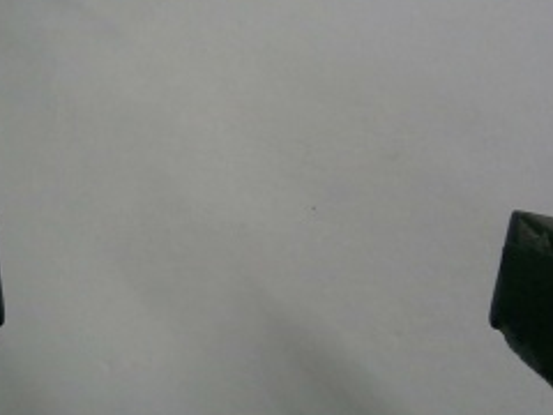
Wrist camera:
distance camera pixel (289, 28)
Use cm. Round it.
23 cm
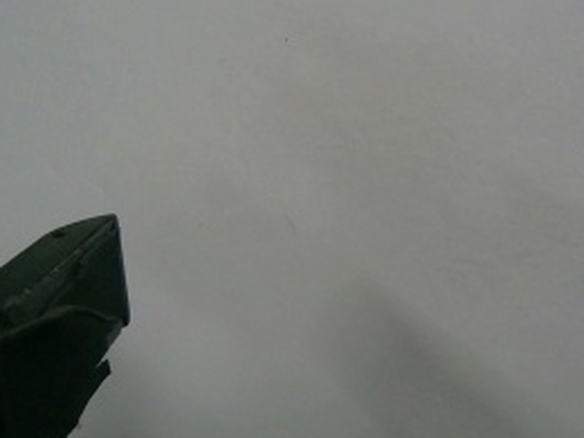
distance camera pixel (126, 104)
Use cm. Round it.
19 cm
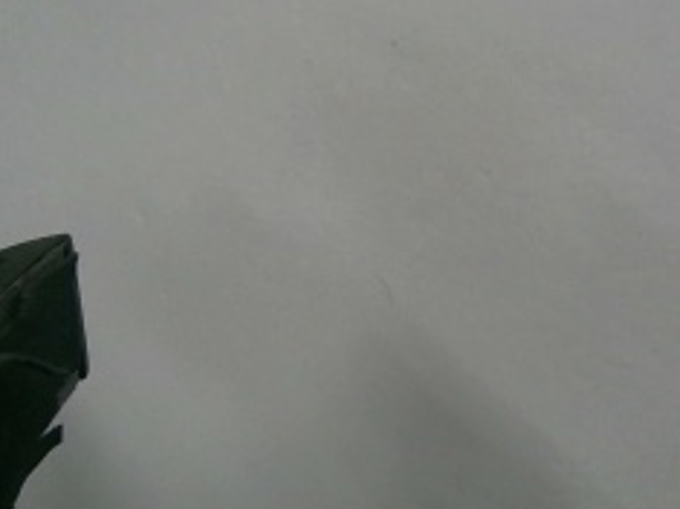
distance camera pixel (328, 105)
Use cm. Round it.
18 cm
